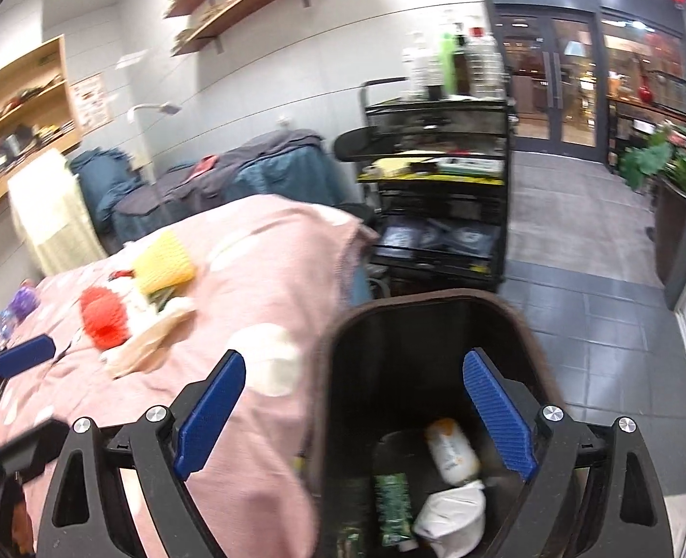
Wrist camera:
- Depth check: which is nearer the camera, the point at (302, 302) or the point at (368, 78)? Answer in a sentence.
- Of the point at (302, 302) and the point at (368, 78), the camera is closer to the point at (302, 302).
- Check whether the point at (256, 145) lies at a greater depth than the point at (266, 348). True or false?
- true
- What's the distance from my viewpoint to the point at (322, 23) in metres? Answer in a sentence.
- The distance between the lens and the point at (322, 23) is 0.928 m.
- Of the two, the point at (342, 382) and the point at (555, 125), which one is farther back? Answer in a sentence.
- Between the point at (555, 125) and the point at (342, 382), the one that lies farther from the camera is the point at (555, 125).
